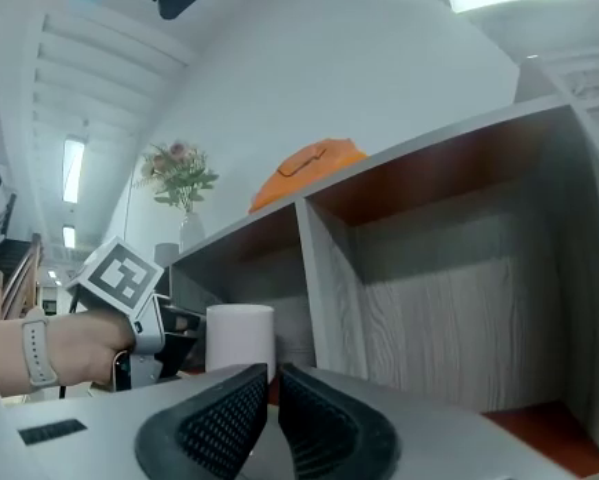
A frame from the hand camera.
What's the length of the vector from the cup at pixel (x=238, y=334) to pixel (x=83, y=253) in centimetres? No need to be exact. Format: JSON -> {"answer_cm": 443}
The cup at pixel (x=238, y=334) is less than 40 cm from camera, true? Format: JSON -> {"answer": true}
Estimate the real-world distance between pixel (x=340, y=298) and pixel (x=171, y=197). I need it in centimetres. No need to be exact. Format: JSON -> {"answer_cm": 45}
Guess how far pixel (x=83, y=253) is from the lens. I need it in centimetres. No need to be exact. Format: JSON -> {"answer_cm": 256}
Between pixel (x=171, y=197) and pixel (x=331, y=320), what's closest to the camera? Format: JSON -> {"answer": "pixel (x=331, y=320)"}
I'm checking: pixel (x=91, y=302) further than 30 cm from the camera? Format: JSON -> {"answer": false}
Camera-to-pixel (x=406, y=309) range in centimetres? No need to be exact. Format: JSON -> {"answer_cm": 24}
